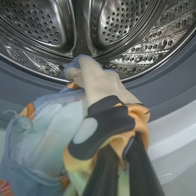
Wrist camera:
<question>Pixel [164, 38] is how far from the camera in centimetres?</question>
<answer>35.8 centimeters.</answer>
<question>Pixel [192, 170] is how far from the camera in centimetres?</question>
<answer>43.5 centimeters.</answer>
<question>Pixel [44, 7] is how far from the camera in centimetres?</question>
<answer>39.9 centimeters.</answer>
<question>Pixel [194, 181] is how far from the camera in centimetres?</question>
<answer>40.8 centimeters.</answer>
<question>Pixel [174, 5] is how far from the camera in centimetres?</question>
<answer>33.5 centimeters.</answer>
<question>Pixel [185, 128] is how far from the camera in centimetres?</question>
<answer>17.8 centimeters.</answer>
